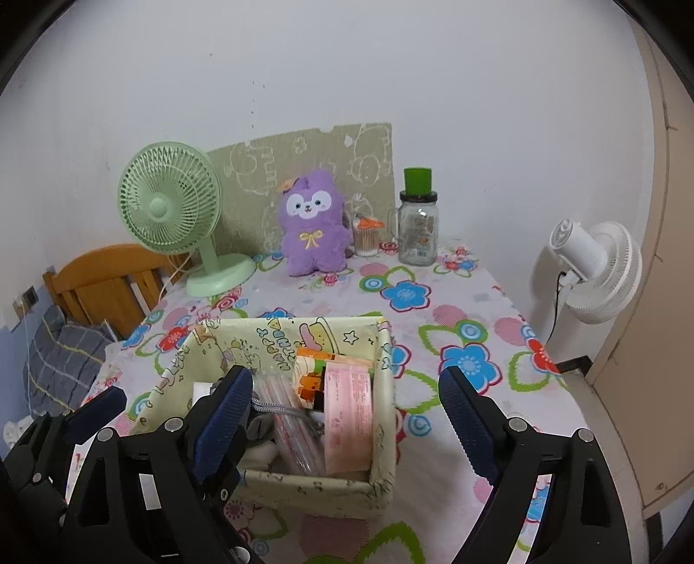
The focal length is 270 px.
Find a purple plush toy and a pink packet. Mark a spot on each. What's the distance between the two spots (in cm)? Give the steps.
Purple plush toy: pixel (316, 237), depth ~ 50.6 cm
Pink packet: pixel (348, 443), depth ~ 19.1 cm
Difference in the image plane ~ 23.8 cm
Depth difference = 50.6 - 19.1 = 31.5 cm
Distance = sqrt(difference in the image plane**2 + depth difference**2) = sqrt(23.8**2 + 31.5**2) = 39.5 cm
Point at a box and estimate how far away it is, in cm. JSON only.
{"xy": [263, 343], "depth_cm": 26.2}
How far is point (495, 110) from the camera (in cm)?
44.8
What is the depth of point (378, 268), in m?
0.530
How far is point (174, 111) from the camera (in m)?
0.444
